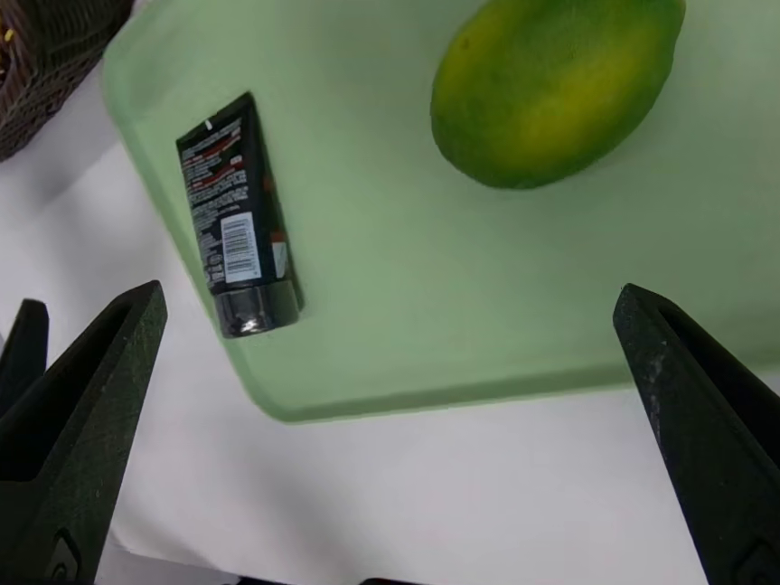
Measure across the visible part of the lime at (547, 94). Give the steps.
Physical size ≈ 7.0 cm
Endpoints: (432, 94), (658, 94)
Size in the image = 658 - 432 = 226 px
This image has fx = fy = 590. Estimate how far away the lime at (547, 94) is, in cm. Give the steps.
Distance = focal length × physical size / size in the image = 590 × 7.0 / 226 = 18.3 cm
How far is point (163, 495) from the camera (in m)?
0.61
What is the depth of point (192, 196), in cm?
35.5
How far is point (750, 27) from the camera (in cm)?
18.6
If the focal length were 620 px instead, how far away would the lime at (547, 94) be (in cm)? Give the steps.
Distance = focal length × physical size / size in the image = 620 × 7.0 / 226 = 19.2 cm
